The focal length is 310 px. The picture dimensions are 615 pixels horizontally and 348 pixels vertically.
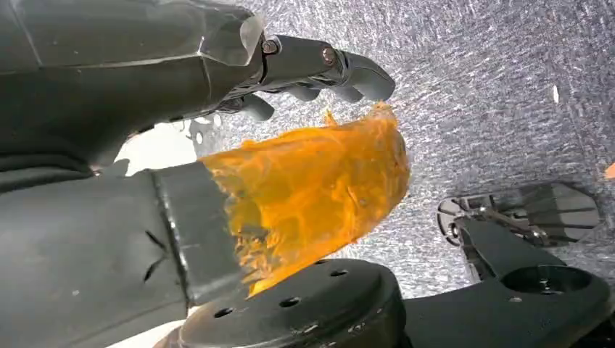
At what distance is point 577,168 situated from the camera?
430mm

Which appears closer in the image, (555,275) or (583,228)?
(555,275)

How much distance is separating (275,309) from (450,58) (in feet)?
1.755

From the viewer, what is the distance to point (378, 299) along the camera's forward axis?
0.131 meters

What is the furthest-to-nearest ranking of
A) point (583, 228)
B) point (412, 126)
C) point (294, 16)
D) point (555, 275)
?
point (294, 16) > point (412, 126) > point (583, 228) > point (555, 275)

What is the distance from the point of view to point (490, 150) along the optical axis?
19.88 inches

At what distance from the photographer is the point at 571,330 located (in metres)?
0.144

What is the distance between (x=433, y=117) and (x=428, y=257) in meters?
0.274

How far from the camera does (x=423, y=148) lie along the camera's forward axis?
0.590m

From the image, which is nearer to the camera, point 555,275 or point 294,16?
point 555,275

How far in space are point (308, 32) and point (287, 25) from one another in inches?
3.30

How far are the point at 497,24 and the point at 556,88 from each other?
130 mm

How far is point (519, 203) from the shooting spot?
0.472 m

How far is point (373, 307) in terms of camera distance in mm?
126

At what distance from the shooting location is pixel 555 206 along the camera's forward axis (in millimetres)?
444

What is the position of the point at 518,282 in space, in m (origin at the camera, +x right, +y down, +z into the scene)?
(0.144, 0.074, 0.214)

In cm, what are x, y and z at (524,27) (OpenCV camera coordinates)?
(30.9, -21.6, 44.7)

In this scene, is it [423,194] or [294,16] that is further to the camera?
[294,16]

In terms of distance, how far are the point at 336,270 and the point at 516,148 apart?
1.481 ft

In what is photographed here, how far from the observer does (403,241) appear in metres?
0.652

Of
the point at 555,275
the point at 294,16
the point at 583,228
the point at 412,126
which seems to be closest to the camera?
the point at 555,275

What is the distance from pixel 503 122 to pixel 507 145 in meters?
0.037

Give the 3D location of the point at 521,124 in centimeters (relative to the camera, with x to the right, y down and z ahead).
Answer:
(31.8, -7.8, 46.8)
